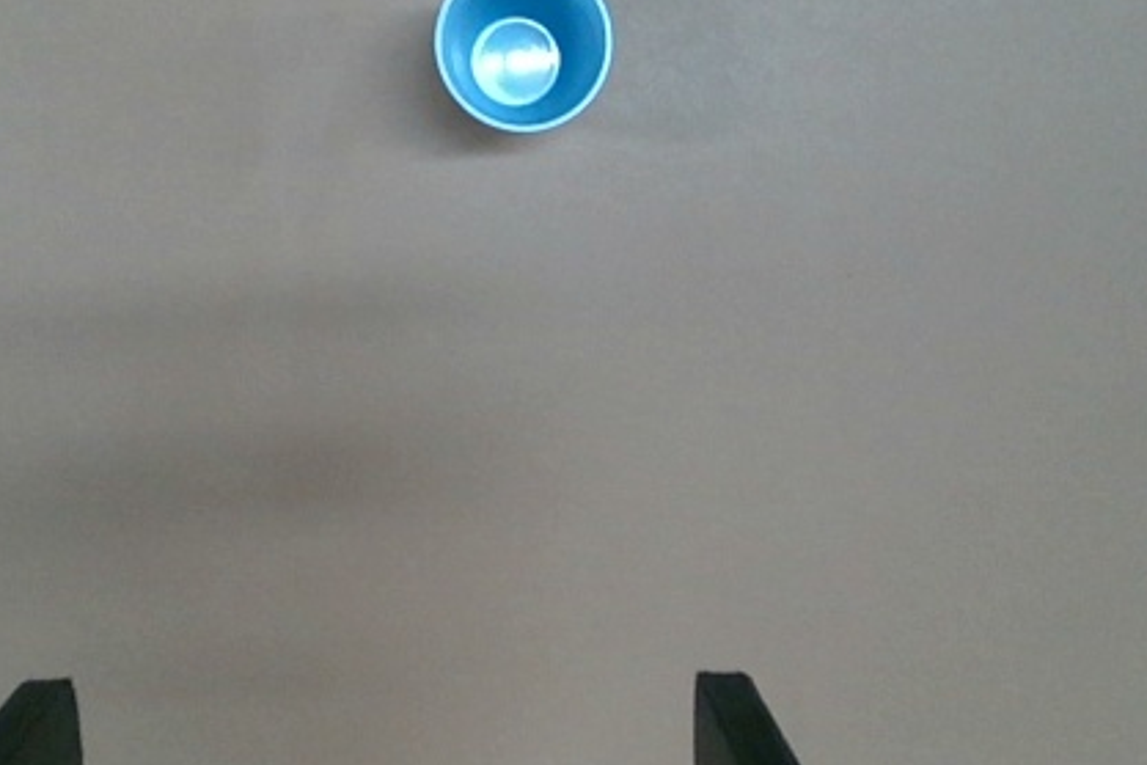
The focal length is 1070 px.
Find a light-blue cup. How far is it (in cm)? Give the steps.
Location: (521, 39)
Endpoints: (435, 41), (612, 41)
Apparent size = 612 - 435 = 177 px
Real size: about 8.5 cm
Depth = focal length * real size / apparent size = 1070 * 8.5 / 177 = 51.4 cm
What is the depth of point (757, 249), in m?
0.59
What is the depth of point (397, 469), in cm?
61.4
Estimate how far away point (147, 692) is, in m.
0.64
